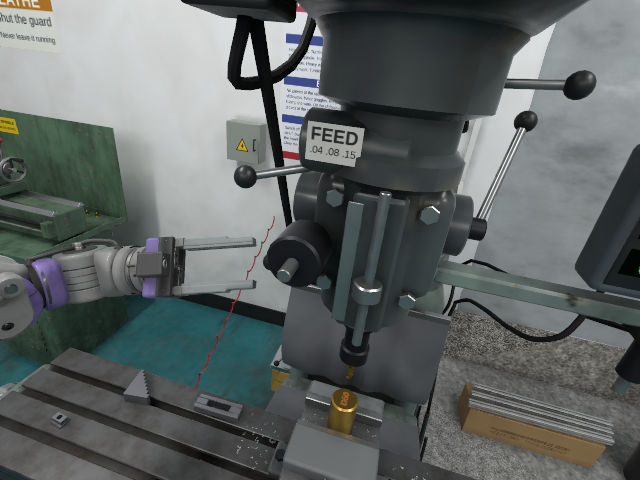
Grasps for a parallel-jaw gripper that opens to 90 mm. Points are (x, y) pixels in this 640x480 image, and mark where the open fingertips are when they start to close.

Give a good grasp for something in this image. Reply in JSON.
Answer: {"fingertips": [[211, 422], [224, 397]]}

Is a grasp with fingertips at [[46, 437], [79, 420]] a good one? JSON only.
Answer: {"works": false, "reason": "slips"}

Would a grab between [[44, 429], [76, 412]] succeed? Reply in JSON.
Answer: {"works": true}

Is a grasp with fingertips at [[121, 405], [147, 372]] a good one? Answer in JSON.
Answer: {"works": true}

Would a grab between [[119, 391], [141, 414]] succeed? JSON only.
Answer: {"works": false, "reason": "slips"}

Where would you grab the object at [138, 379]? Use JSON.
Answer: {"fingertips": [[125, 406], [153, 380]]}

